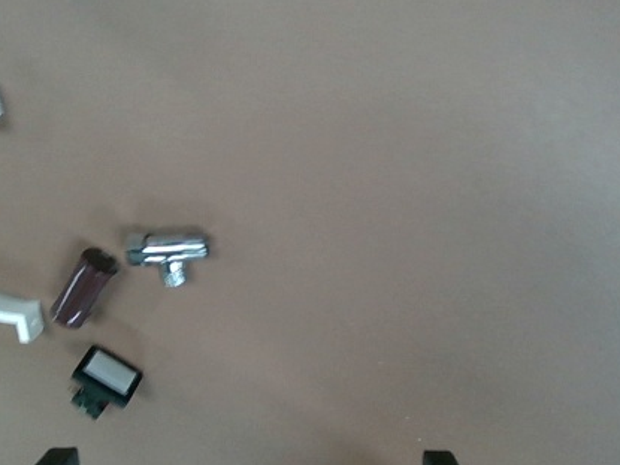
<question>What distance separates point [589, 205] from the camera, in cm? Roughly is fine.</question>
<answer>40 centimetres.</answer>
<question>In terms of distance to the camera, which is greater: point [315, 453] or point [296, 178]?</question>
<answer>Point [315, 453].</answer>
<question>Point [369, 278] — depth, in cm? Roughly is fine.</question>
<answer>43 centimetres.</answer>
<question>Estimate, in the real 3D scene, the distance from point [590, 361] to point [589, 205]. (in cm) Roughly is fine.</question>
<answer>13 centimetres.</answer>
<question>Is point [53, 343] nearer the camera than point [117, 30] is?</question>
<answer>No.</answer>
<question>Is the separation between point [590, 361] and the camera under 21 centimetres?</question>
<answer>No.</answer>
